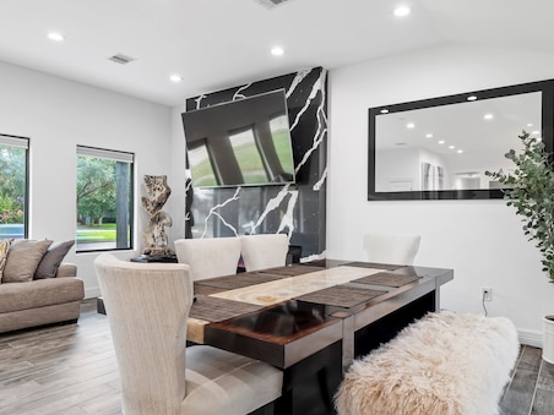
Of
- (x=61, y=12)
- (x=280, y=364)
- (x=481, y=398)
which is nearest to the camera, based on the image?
(x=280, y=364)

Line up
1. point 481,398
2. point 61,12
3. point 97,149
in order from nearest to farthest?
point 481,398 < point 61,12 < point 97,149

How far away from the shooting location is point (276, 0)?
10.2 ft

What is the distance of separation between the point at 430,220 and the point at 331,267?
1506 mm

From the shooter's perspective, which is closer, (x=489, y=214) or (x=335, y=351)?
(x=335, y=351)

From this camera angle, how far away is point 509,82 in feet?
11.1

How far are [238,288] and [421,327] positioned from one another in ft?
3.25

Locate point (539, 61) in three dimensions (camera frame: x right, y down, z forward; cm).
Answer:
(219, -121, 326)

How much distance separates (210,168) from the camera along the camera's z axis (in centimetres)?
541

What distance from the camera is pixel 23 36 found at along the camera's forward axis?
391cm

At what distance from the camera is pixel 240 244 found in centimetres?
300

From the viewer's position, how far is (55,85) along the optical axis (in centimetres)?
504

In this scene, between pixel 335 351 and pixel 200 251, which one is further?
pixel 200 251

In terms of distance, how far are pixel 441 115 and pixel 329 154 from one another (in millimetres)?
1257

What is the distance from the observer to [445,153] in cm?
368

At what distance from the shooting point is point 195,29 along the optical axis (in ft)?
12.0

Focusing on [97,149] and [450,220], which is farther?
[97,149]

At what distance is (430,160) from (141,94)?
4.04m

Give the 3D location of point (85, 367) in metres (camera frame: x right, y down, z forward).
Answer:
(-1.36, 1.15, 2.94)

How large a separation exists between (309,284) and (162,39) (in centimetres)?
294

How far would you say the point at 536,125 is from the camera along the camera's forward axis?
10.7ft

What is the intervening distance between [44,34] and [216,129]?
77.4 inches

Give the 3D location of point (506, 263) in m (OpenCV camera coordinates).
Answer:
(1.99, 0.49, 3.36)
